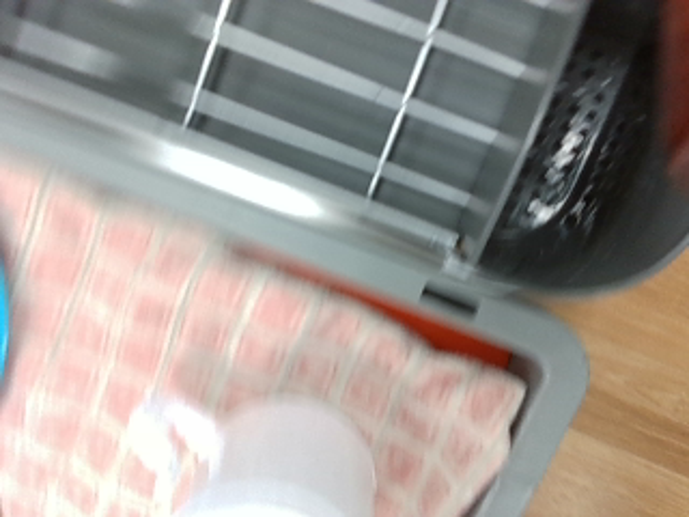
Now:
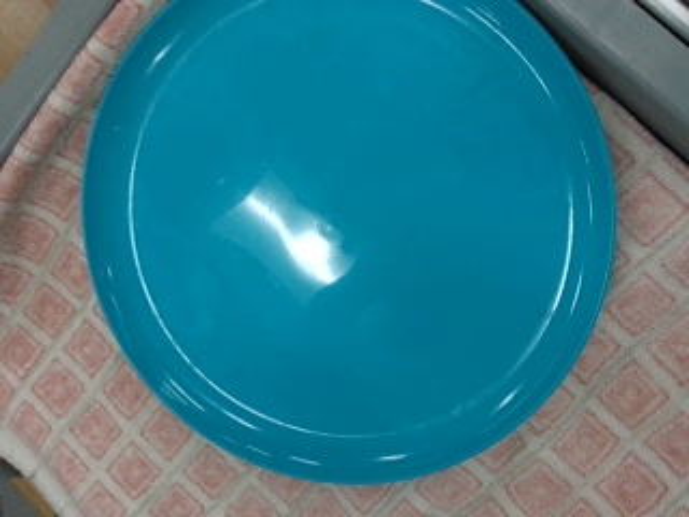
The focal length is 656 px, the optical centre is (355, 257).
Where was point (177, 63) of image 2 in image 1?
out of view
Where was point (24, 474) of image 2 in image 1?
out of view
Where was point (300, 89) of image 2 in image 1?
out of view
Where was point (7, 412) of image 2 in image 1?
out of view
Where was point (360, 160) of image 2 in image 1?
out of view
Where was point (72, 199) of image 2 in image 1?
out of view
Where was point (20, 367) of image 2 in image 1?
out of view
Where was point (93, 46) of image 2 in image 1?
out of view
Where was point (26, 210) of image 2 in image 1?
out of view
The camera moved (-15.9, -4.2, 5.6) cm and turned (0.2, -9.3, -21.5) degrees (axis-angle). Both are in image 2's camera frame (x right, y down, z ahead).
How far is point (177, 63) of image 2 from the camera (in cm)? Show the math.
Match in image 1: out of view, so can't triangulate
Depth by eye ≈ 22.4 cm
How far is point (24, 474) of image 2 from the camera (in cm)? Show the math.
Match in image 1: out of view, so can't triangulate
Depth by eye ≈ 27.3 cm
